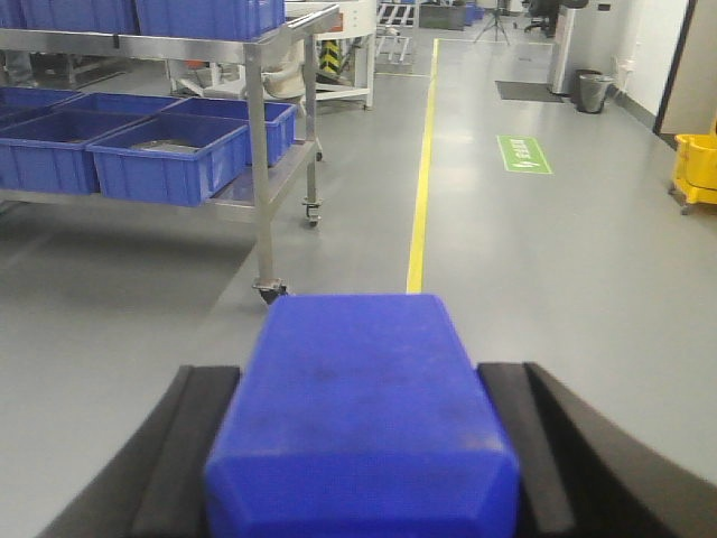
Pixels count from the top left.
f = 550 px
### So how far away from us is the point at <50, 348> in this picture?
approx. 1.65 metres

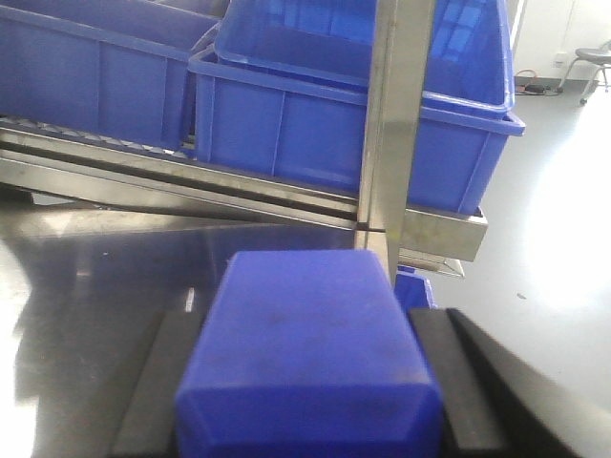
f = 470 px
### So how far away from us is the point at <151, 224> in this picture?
approx. 0.66 metres

